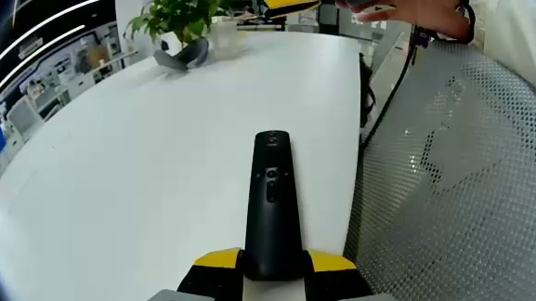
The black remote control near (273, 255) and the green leafy potted plant near (185, 14) sit about 63.6cm from each other.
The black remote control near (273, 255) sits 10.3cm from the camera.
The green leafy potted plant near (185, 14) sits 43.5cm from the camera.
A gripper closing on the black remote control near (273, 255) needs an opening of about 3.4cm.
